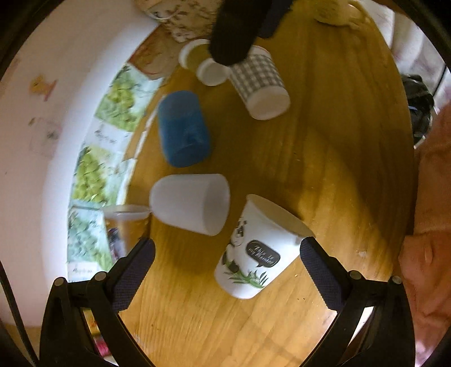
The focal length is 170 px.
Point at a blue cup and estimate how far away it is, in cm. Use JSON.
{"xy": [183, 132], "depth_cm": 19.9}
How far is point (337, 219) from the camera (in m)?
0.151
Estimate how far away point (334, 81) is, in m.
0.169
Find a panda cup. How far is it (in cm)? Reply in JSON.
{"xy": [255, 248], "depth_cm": 12.1}
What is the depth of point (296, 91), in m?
0.193
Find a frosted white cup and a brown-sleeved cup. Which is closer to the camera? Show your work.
Frosted white cup: at (191, 203), depth ≈ 16.6 cm
Brown-sleeved cup: at (194, 54), depth ≈ 21.7 cm
Compare the depths: 16.6 < 21.7
Closer to the camera: frosted white cup
